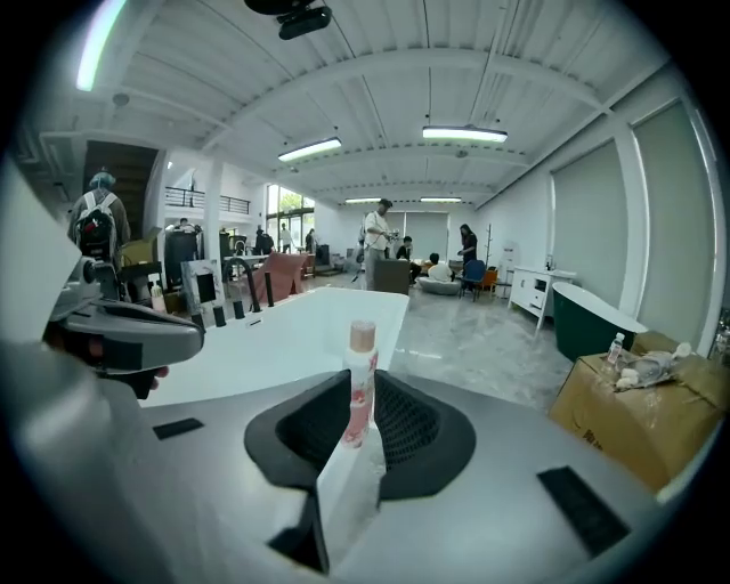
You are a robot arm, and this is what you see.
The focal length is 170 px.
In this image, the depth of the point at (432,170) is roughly 346 cm.
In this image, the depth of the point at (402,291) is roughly 240 cm.
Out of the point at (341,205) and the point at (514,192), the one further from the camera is the point at (341,205).
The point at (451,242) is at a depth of 462 cm.
